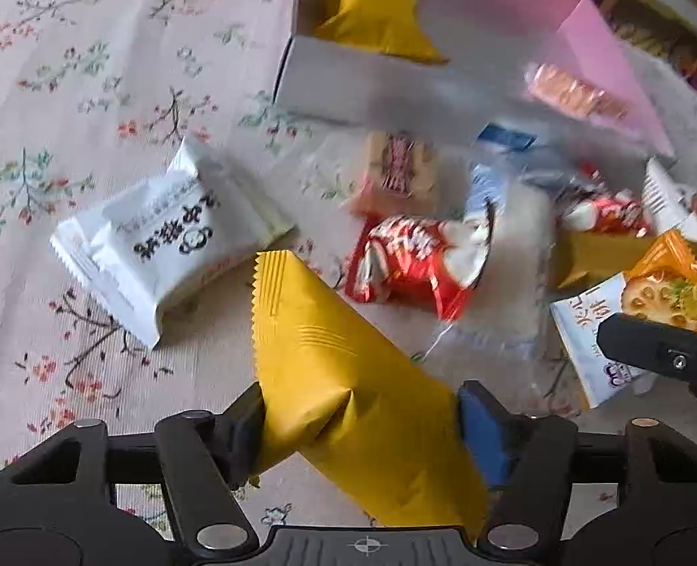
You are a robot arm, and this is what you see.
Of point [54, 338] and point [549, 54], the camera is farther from point [549, 54].
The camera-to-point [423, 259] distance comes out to 7.4 inches.
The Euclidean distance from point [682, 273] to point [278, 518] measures 7.0 inches.
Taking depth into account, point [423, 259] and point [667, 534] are 5.7 inches apart.
